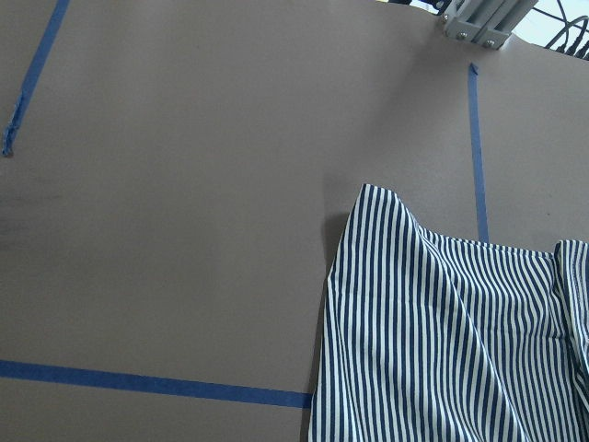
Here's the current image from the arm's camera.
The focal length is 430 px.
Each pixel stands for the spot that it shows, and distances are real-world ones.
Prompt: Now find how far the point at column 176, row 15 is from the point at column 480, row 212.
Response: As the crow flies, the point at column 480, row 212 to the point at column 176, row 15 is 333 mm.

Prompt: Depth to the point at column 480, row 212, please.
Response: From where the picture was taken, the point at column 480, row 212 is about 391 mm away.

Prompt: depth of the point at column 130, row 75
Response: From the lens, the point at column 130, row 75 is about 362 mm away.

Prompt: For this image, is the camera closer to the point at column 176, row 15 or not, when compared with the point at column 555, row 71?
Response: Yes

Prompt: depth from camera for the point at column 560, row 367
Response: The distance between the lens and the point at column 560, row 367 is 347 mm.

